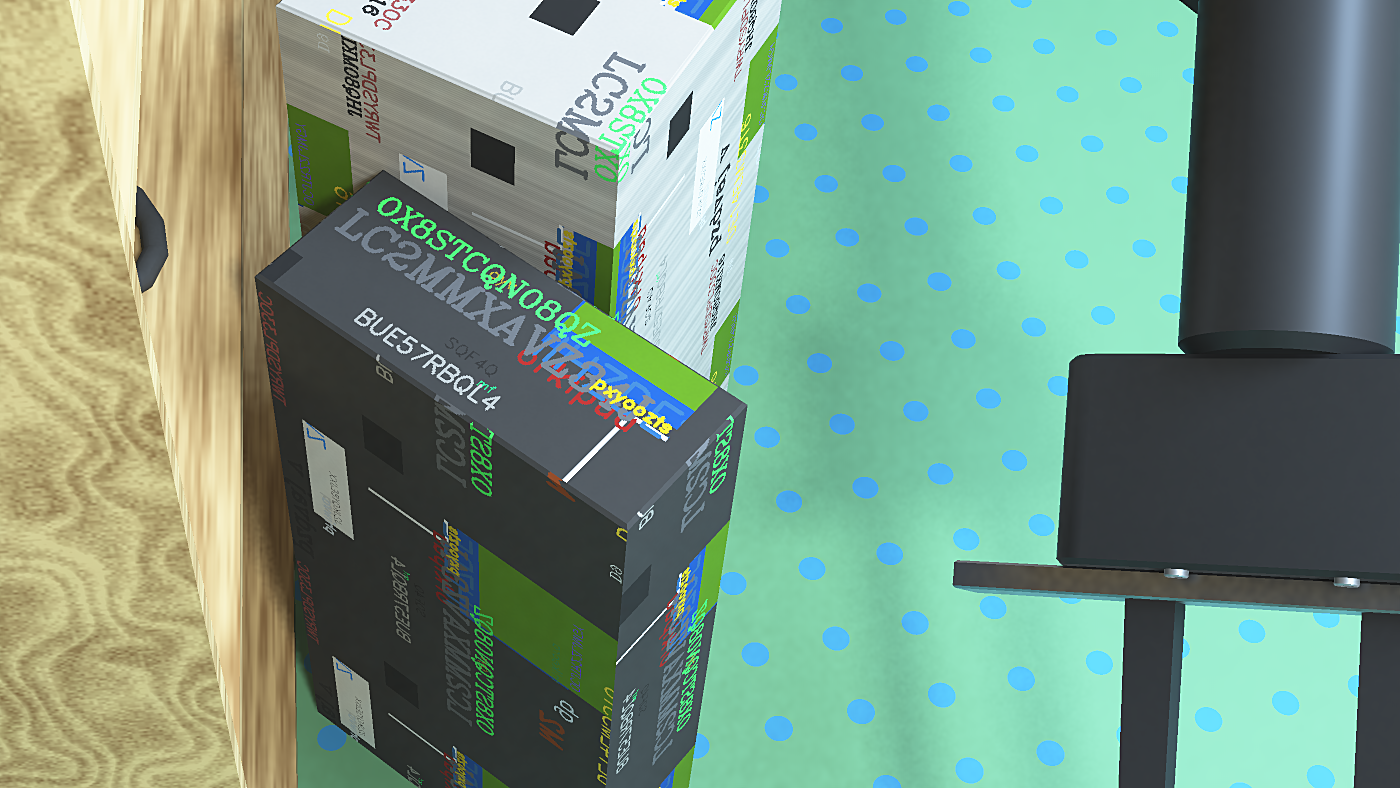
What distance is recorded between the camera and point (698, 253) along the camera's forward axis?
48.7 cm

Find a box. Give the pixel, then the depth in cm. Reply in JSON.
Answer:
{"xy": [492, 506], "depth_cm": 42.4}

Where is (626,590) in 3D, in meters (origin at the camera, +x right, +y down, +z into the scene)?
(-0.014, 0.038, 0.414)

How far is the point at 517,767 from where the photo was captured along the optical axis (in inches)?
19.87

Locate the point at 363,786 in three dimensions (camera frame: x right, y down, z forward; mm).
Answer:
(-87, 102, 557)

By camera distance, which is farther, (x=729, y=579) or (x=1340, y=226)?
(x=729, y=579)

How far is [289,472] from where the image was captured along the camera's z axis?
0.477 m

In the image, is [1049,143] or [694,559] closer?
[694,559]

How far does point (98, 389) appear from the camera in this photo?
29.0 cm

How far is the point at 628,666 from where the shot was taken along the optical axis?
17.43 inches

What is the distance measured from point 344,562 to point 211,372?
0.065 m

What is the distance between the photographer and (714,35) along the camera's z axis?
428mm

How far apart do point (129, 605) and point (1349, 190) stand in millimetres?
248

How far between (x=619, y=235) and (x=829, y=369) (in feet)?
0.762

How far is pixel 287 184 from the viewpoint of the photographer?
671 millimetres

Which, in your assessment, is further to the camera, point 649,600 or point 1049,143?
point 1049,143

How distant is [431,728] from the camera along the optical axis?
524mm

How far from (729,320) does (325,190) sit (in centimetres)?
12.4
